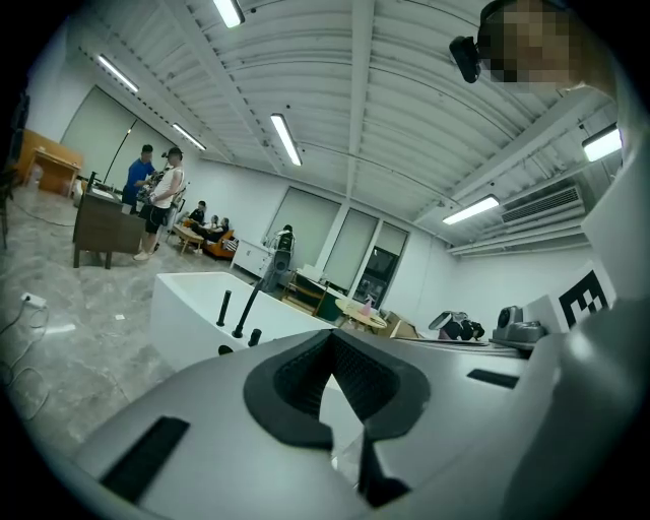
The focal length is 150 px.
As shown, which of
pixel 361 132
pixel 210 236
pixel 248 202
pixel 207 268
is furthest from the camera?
pixel 248 202

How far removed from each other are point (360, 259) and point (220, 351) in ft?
10.890

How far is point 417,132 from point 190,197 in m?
5.878

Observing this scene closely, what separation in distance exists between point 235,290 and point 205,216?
12.727ft

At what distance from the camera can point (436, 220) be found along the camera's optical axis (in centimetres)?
287.0

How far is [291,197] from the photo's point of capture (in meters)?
3.823

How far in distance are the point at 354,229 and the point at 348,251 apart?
1.875ft

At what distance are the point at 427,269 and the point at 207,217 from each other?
19.773 feet

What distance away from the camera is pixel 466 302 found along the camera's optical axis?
256.0 centimetres

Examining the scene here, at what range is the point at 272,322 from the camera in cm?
122.1

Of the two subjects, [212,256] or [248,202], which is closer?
[212,256]

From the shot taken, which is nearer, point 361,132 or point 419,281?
point 361,132

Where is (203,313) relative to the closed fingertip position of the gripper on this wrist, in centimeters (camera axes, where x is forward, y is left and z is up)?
(52.3, 63.2, -23.3)

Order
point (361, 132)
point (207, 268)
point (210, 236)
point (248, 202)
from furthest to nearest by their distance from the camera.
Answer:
1. point (248, 202)
2. point (210, 236)
3. point (207, 268)
4. point (361, 132)

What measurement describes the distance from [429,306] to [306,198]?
13.424 feet

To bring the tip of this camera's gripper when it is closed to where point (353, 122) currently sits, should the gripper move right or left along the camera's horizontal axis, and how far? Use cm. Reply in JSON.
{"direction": "right", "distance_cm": 31.6}

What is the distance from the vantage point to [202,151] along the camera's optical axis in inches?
143.45

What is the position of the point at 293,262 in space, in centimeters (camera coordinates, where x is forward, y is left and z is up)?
(369.2, 81.3, -13.1)

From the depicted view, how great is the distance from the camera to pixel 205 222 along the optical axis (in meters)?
3.664

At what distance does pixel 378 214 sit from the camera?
359.6cm

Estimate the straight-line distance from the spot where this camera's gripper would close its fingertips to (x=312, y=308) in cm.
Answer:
270.5

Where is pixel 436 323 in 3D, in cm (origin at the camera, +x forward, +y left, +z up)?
(228.7, -197.9, -119.7)

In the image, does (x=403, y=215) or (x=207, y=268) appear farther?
(x=403, y=215)

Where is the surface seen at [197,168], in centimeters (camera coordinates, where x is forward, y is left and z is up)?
(376.5, 427.5, 297.0)

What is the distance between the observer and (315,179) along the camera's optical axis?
3469 mm

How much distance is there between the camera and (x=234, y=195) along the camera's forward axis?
3.738 meters

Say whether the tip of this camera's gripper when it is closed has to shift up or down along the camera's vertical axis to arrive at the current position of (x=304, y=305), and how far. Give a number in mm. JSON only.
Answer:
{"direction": "down", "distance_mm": 799}
